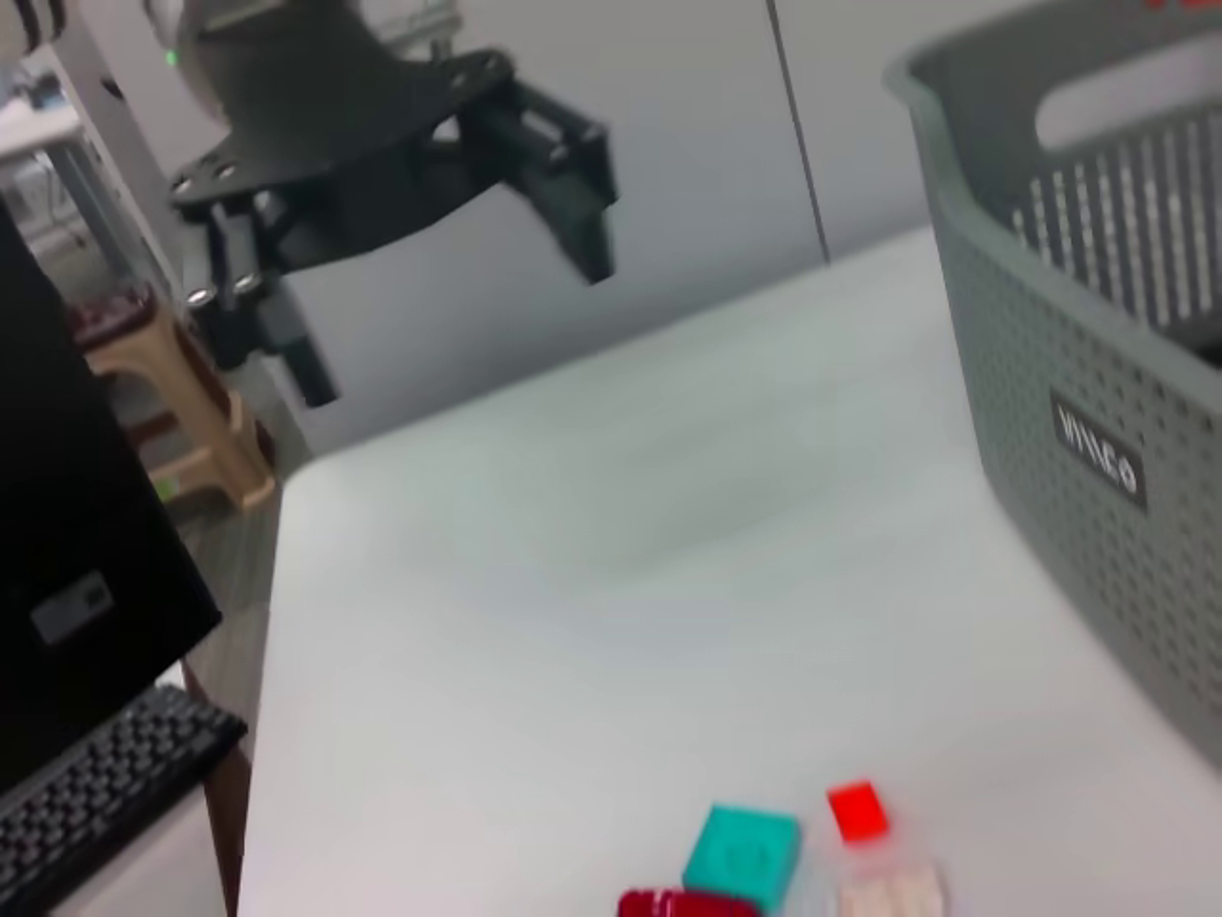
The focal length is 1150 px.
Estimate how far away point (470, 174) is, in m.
0.388
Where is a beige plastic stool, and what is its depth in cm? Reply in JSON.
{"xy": [125, 335], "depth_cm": 230.1}
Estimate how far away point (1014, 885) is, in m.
0.350
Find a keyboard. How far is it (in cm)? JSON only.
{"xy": [149, 755], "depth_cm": 85.8}
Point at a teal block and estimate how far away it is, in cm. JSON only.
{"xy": [745, 858], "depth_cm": 37.9}
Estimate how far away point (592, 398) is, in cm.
71.6
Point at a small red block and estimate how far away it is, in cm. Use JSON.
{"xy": [860, 812], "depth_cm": 37.8}
